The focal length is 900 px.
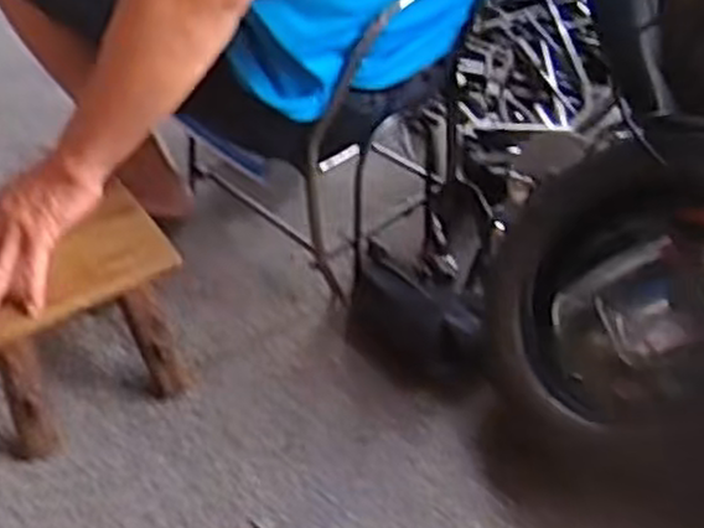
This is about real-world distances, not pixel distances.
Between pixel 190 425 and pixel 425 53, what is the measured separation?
496 millimetres

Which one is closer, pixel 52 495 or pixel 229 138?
pixel 52 495

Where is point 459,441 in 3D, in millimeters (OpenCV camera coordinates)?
(123, 204, 1029)

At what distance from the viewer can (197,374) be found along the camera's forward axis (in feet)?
3.51

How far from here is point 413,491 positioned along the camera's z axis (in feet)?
3.17

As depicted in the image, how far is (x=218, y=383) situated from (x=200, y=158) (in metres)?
0.36

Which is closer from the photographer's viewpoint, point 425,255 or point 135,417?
point 135,417

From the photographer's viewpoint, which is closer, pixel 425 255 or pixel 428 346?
pixel 428 346

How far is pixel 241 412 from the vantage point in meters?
1.03

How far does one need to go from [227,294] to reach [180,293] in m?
0.06

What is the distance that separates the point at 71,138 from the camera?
0.83 m

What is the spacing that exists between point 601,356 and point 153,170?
2.113ft

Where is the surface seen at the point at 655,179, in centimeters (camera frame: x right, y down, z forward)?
(37.6, -10.5, 111.7)

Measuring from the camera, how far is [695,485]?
1062 millimetres

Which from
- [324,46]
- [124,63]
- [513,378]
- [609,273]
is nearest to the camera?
[124,63]

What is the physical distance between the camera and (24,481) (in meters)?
0.95

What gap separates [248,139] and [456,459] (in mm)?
444

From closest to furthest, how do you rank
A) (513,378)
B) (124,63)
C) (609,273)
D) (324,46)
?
(124,63) → (324,46) → (513,378) → (609,273)

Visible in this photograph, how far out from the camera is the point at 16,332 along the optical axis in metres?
0.87

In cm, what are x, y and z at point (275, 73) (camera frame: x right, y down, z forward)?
(-7.7, -19.2, 90.1)

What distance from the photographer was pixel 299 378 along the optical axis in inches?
42.13

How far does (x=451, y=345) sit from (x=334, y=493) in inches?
9.03

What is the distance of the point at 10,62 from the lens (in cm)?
159.0
